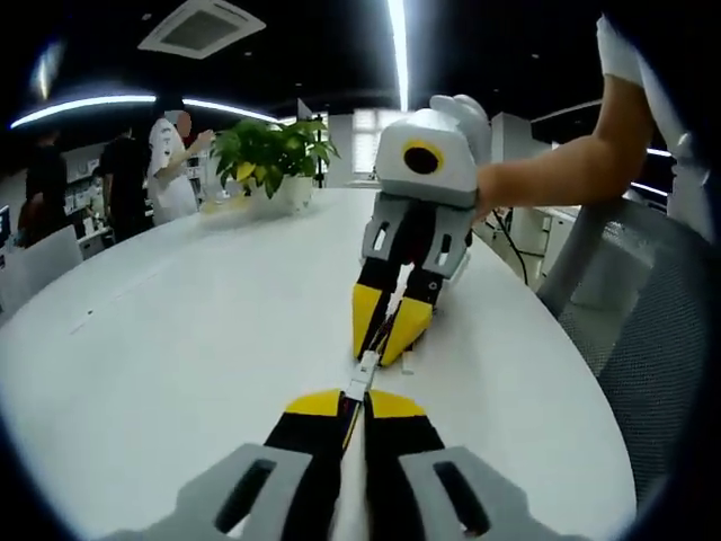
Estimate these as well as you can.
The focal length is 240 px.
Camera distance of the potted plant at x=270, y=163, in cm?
I'd say 54 centimetres.
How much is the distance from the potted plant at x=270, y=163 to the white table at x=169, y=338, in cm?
It's about 52 centimetres.
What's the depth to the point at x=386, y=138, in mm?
Approximately 141 millimetres.
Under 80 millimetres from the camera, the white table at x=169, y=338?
Nope
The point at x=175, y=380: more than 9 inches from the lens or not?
Nope
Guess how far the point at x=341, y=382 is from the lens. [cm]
Close to 14 centimetres.
